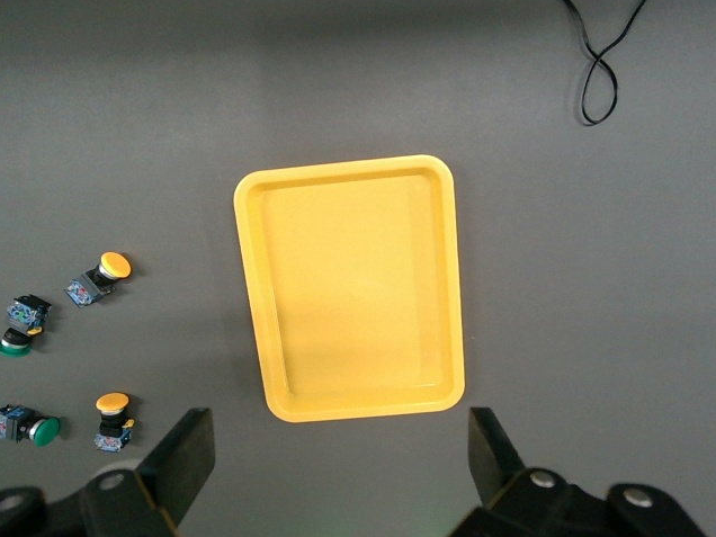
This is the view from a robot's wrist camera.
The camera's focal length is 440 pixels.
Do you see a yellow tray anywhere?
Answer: Yes
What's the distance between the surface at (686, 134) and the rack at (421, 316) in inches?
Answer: Rack not visible
